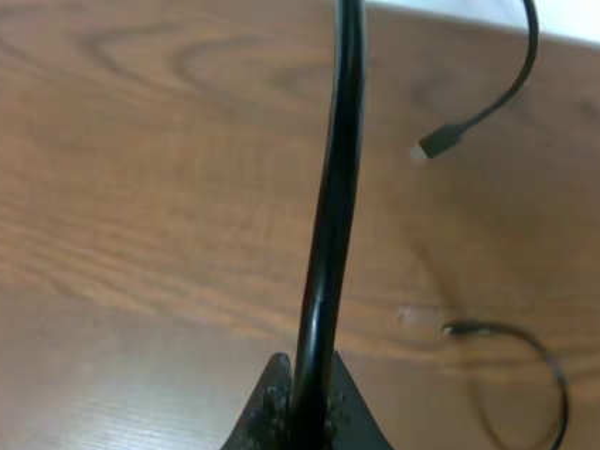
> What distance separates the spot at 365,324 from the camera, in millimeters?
406 millimeters or so.
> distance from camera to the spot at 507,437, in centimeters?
I'd say 38.9 centimeters.
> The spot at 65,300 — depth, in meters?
Its depth is about 0.402 meters.
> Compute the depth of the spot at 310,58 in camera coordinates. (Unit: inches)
It's about 18.1 inches away.
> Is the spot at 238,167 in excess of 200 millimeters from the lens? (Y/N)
Y
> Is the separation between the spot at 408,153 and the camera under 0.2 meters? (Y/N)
N
